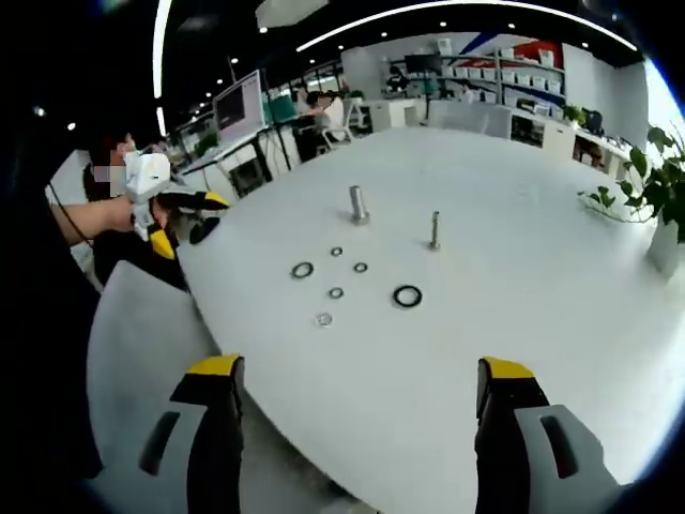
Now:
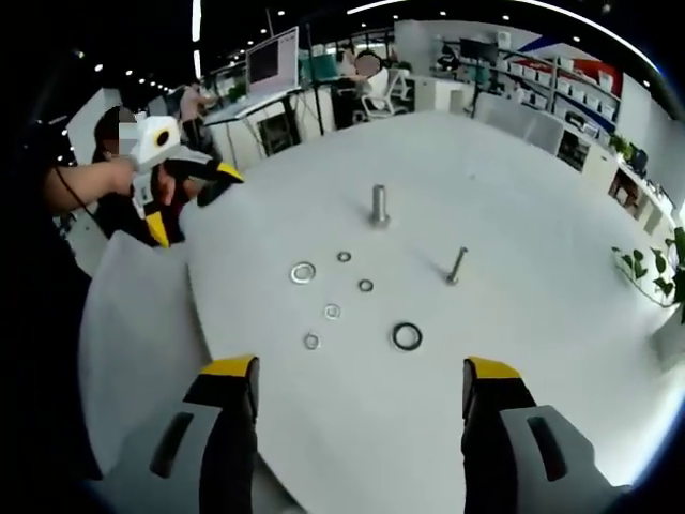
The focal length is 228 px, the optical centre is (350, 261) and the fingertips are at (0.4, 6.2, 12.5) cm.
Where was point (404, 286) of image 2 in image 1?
[394, 260]
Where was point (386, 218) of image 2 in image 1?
[367, 215]
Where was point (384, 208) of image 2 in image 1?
[363, 206]
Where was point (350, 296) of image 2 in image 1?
[348, 279]
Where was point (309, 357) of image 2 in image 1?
[322, 334]
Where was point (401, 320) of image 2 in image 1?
[399, 285]
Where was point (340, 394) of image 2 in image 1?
[357, 360]
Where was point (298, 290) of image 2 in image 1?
[300, 284]
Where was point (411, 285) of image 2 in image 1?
[400, 258]
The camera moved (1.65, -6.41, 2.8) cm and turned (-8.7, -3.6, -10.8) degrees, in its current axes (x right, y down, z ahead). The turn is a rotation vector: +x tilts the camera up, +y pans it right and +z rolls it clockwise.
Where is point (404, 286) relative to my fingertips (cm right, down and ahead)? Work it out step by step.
Same point in image 1: (394, 260)
Lens distortion: small
Corrected for the turn = (394, 260) rotated by (8.7, 3.6, 10.8) degrees = (412, 235)
Parallax in y = 235 − 286 = -51 px
Pixels from centre = 235 − 261 = -26 px
Depth = (focal length × move down − pixels from centre × move ahead) / parallax = (228 × (-6.41) − (-26) × 2.8) / (-51) = (-1461.48 − (-72.8)) / (-51) = -1388.68 / (-51) = 27.2 cm
Right of the camera = (x − centre x) × depth / focal length = (404 − 350) × 27.2 / 228 = 6.4 cm
Down from the camera = (y − centre y) × depth / focal length = (286 − 261) × 27.2 / 228 = 3.0 cm
From the fingertips = (right, down, depth) − fingertips = (6.4, 3.0, 27.2) − (0.4, 6.2, 12.5) = (6.0, -3.2, 14.7) cm
Would the fingertips close on that exact spot? no
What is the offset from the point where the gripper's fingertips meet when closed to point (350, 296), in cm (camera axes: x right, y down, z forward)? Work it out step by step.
Same point in image 1: (348, 279)
Lens distortion: small
Corrected for the turn = (348, 279) rotated by (8.7, 3.6, 10.8) degrees = (362, 245)
Parallax in y = 245 − 296 = -51 px
Pixels from centre = 245 − 261 = -16 px
Depth = (focal length × move down − pixels from centre × move ahead) / parallax = (228 × (-6.41) − (-16) × 2.8) / (-51) = (-1461.48 − (-44.8)) / (-51) = -1416.68 / (-51) = 27.8 cm
Right of the camera = (x − centre x) × depth / focal length = (350 − 350) × 27.8 / 228 = 0.0 cm
Down from the camera = (y − centre y) × depth / focal length = (296 − 261) × 27.8 / 228 = 4.3 cm
From the fingertips = (right, down, depth) − fingertips = (0.0, 4.3, 27.8) − (0.4, 6.2, 12.5) = (-0.4, -1.9, 15.3) cm
Would the fingertips close on that exact spot? no
